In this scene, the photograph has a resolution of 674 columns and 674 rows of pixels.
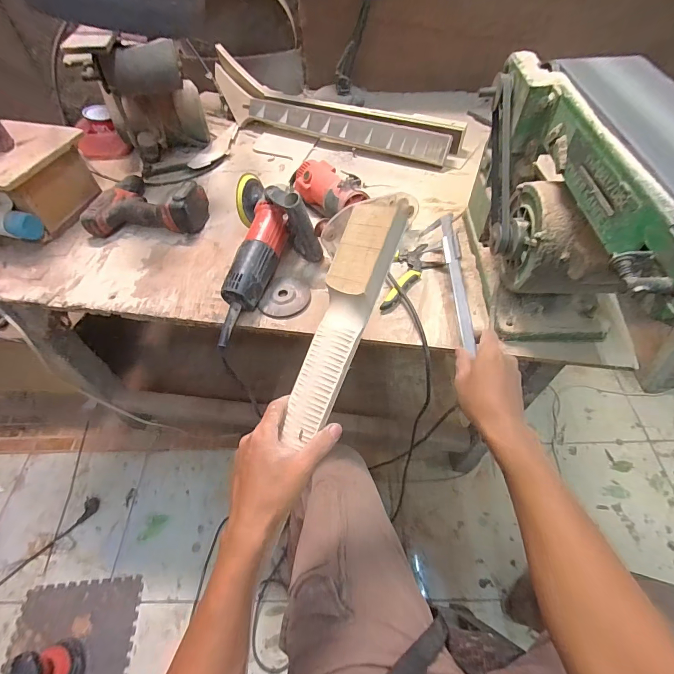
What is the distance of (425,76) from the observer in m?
1.010

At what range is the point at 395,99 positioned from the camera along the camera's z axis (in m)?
1.014

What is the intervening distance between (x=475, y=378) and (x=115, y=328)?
4.342ft

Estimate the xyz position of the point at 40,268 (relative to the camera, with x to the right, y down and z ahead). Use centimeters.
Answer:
(-53.9, -12.5, 65.4)

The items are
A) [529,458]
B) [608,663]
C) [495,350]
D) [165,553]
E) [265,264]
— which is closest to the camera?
[608,663]

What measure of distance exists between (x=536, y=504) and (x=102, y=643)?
1108 millimetres

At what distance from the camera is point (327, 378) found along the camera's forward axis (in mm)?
395

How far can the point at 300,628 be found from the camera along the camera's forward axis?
0.477m

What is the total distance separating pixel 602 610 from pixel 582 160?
0.408m

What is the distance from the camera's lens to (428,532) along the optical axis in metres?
1.015

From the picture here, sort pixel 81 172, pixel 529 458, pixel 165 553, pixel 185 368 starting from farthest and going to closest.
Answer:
pixel 185 368, pixel 165 553, pixel 81 172, pixel 529 458

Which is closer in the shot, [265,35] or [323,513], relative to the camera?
[323,513]

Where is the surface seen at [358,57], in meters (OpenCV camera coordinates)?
(0.061, -0.788, 1.016)

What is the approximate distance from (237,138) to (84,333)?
87.0 centimetres

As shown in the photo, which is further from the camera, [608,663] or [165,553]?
[165,553]

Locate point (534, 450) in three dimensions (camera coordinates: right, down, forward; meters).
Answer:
(0.202, 0.115, 0.368)

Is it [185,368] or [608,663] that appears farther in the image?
[185,368]

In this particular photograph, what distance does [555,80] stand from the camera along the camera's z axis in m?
0.422

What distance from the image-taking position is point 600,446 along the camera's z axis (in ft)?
3.644

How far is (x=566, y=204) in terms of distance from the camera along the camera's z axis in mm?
418

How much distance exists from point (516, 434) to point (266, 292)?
0.414m

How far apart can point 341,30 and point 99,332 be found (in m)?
1.202

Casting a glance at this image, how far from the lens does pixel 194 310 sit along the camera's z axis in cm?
58.4
